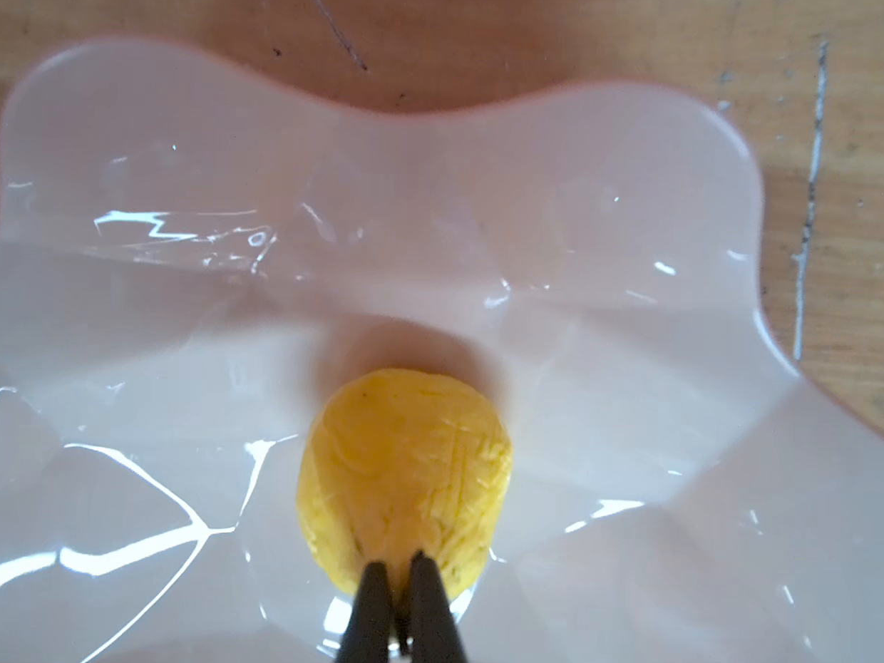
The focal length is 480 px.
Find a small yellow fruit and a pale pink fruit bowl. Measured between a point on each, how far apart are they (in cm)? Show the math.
Small yellow fruit: at (405, 472), depth: about 10.2 cm
Pale pink fruit bowl: at (21, 472), depth: about 12.0 cm
Gap across the image: about 9.6 cm
Depth gap = 12.0 - 10.2 = 1.8 cm
Distance = sqrt(gap across the image^2 + depth gap^2) = sqrt(9.6^2 + 1.8^2) = 9.8 cm
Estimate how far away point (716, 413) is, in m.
0.108
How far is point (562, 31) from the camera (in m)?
0.134
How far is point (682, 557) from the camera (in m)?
0.126
